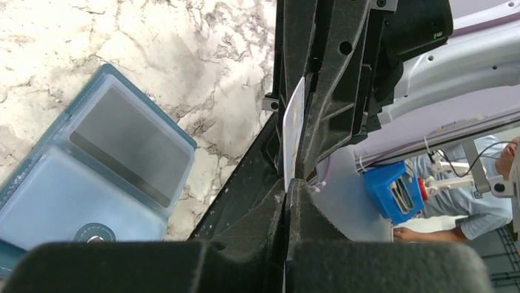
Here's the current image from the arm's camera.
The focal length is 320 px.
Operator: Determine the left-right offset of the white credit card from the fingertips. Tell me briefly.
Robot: Estimate: 2 mm to the right.
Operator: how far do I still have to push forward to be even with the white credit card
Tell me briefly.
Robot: 30 mm along the approach axis.
